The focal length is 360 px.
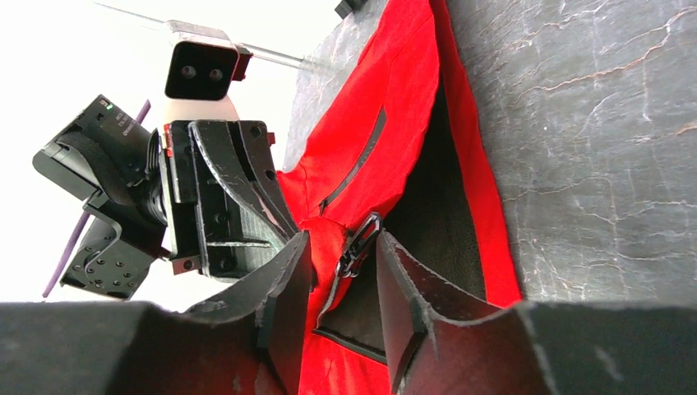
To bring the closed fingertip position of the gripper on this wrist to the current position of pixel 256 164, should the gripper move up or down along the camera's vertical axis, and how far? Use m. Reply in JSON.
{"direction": "up", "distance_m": 0.038}

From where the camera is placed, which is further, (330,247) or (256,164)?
(256,164)

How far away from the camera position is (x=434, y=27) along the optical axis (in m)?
0.248

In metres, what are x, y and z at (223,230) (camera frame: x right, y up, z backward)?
(-0.077, -0.020, -0.223)

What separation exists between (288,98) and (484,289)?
745 millimetres

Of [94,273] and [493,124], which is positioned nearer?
[493,124]

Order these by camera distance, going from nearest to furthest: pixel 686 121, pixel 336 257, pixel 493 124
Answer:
1. pixel 686 121
2. pixel 336 257
3. pixel 493 124

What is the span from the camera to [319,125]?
42.2 cm

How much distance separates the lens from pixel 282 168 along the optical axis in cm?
80.7

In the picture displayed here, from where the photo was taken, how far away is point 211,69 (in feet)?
0.741

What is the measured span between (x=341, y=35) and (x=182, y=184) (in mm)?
389

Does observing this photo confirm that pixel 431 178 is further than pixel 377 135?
No

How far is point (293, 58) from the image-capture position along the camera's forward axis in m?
0.838

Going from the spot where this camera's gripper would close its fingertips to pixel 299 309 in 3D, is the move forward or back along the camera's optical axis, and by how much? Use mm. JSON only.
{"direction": "back", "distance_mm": 45}

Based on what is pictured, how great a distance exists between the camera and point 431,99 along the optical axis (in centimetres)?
24.1

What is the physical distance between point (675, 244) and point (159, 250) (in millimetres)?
325

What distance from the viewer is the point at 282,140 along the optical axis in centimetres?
85.6

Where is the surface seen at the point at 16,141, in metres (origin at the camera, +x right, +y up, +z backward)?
(-0.657, 0.113, -0.702)

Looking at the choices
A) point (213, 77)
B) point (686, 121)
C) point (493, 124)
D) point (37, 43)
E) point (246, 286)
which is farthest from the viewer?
point (37, 43)

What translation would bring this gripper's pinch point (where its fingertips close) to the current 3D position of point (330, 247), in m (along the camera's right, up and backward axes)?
(-0.006, -0.008, -0.030)

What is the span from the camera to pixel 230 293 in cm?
8.5

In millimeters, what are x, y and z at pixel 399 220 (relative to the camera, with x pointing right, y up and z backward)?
(42, -17, -282)

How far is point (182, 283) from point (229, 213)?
722mm

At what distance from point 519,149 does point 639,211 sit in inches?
2.58

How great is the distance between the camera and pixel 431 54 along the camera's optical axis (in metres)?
0.246

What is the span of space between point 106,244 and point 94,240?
1.1 centimetres

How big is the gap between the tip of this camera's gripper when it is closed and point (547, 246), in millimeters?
94
